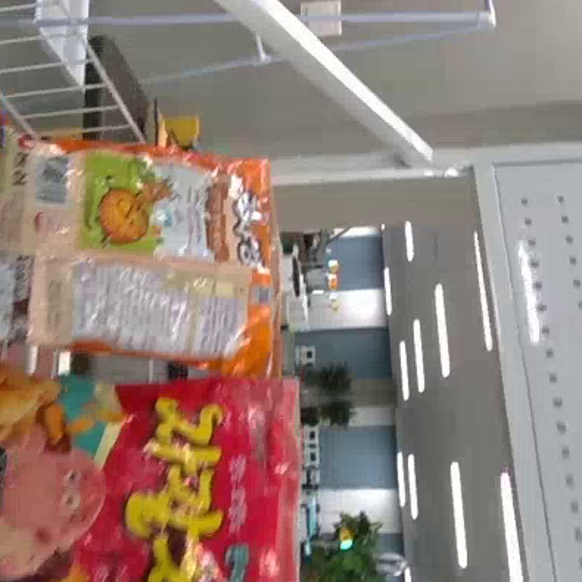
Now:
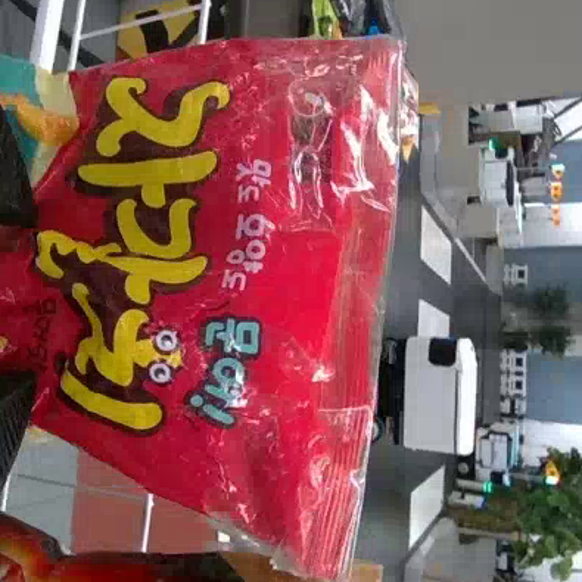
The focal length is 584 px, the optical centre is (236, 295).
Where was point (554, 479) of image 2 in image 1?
[348, 543]
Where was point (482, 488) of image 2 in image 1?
hidden
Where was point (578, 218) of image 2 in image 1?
[351, 304]
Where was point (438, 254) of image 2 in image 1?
hidden
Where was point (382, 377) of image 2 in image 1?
hidden
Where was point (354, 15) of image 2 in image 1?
hidden
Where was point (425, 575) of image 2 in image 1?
out of view
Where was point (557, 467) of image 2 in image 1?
[349, 531]
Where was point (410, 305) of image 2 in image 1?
hidden
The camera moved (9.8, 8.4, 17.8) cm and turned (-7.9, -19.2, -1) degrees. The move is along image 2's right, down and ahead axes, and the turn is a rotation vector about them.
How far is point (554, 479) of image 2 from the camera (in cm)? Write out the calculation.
In image 1: (348, 543)
Lens distortion: small
With the camera's turn undone = (348, 543) rotated by (7.9, 19.2, 1) degrees = (558, 481)
Shift in x = 558 − 554 = 4 px, too small to triangulate
Estimated depth ≈ 714.2 cm
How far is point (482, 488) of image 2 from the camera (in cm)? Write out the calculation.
In image 1: hidden, so can't triangulate
Estimated depth ≈ 706.4 cm
